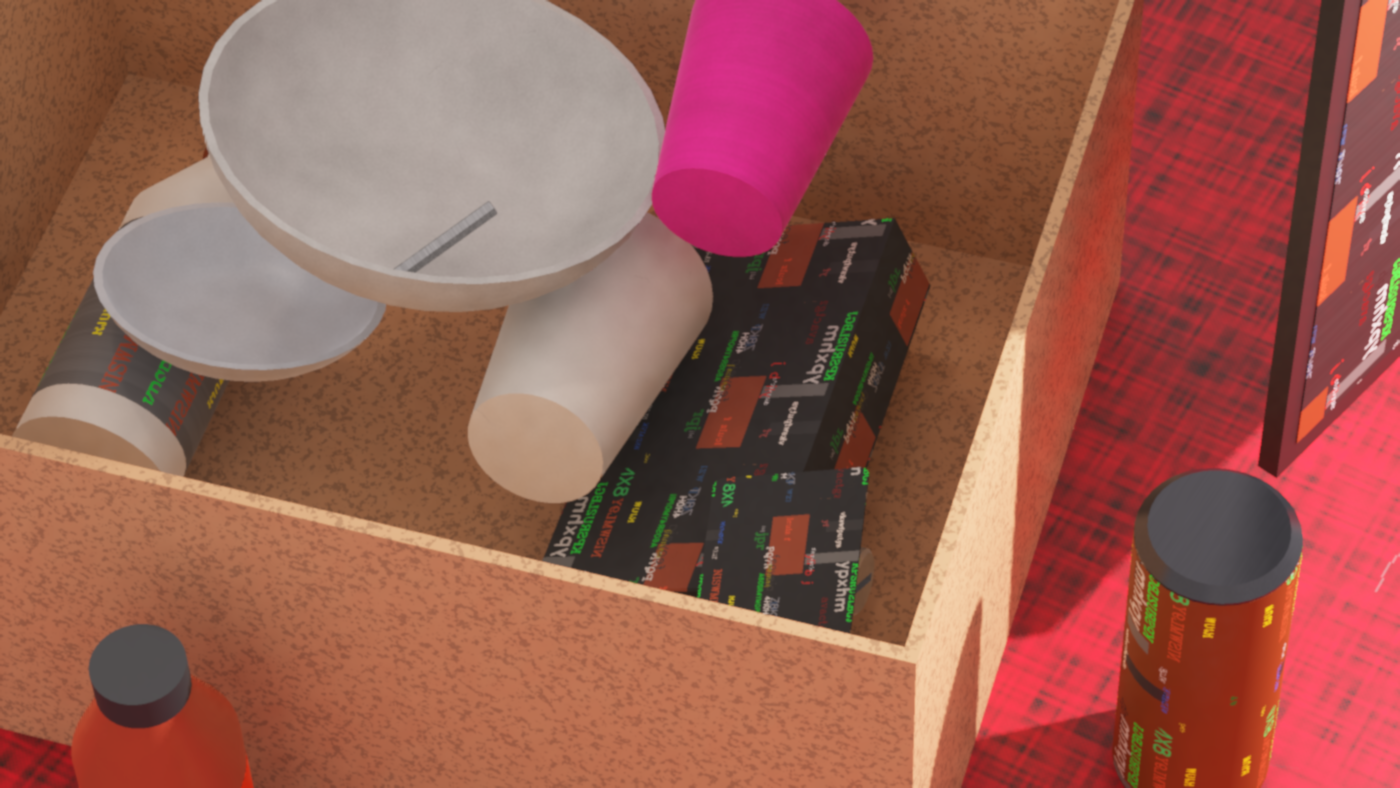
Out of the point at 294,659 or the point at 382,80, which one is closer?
the point at 294,659

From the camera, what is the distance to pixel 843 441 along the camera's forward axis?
4.579ft

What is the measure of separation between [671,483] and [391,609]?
0.16 m

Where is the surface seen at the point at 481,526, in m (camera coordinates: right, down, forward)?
(-0.078, 0.047, 1.442)

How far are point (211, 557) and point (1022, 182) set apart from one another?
0.36m

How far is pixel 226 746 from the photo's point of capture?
1264 mm

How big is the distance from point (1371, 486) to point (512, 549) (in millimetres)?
307

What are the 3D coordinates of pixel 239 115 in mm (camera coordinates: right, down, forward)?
(-157, -95, 1384)

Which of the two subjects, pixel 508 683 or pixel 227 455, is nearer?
pixel 508 683

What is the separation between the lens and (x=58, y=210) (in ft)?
5.05

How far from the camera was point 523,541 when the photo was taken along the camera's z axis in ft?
4.72

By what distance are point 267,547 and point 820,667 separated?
178 mm

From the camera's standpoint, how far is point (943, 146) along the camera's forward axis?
57.96 inches

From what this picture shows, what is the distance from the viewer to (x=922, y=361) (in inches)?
58.40

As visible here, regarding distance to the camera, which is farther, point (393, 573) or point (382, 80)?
point (382, 80)

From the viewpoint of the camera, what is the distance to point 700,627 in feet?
4.00

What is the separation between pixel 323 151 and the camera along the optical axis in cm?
140.6

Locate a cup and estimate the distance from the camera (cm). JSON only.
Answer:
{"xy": [754, 117], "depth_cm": 134.0}
